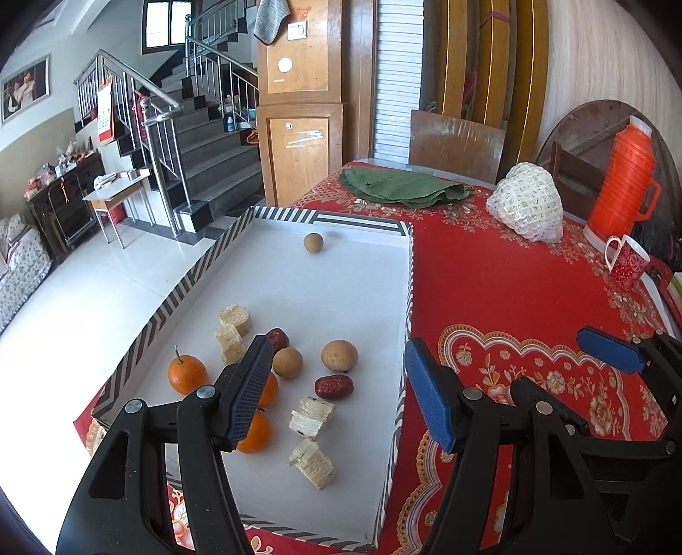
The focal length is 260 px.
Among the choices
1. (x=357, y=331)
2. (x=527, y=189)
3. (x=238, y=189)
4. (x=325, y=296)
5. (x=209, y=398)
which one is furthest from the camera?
(x=238, y=189)

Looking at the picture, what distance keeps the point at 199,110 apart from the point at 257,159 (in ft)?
3.277

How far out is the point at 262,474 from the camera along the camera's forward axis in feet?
0.450

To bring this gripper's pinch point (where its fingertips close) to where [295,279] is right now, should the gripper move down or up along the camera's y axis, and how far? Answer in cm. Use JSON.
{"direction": "up", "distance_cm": 3.4}

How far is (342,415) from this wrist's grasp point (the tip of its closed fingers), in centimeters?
8.0

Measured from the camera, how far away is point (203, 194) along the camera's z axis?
196.0 centimetres

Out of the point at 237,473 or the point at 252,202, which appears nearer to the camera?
the point at 237,473

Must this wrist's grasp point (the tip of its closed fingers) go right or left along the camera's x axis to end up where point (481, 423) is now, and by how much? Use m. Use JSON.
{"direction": "right", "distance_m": 0.042}

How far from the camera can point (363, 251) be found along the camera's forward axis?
324 mm

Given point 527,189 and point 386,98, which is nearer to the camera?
point 527,189

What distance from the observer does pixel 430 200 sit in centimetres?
42.8

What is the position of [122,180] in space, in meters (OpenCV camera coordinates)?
(-1.905, -0.870, 1.607)

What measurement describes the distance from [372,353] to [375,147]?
104.1cm

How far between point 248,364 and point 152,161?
6.592ft

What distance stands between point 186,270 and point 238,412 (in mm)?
1731

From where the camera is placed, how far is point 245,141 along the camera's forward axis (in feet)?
8.537

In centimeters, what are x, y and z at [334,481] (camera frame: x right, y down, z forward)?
(-0.2, 13.4, 13.7)

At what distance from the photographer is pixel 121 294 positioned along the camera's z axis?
1304 millimetres

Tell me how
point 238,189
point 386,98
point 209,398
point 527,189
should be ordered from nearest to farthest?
point 209,398, point 527,189, point 386,98, point 238,189

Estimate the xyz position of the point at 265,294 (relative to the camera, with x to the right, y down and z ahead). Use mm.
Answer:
(-76, 16, 268)

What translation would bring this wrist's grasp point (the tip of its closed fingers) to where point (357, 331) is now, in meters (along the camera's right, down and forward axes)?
(0.018, 0.013, 0.105)

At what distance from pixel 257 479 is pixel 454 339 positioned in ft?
0.683

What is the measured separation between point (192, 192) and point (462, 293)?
2259mm

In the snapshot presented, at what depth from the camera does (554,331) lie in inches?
9.01

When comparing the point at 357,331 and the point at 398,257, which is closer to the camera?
the point at 357,331

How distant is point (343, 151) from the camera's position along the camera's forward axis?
3.297 ft

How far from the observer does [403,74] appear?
0.781 metres
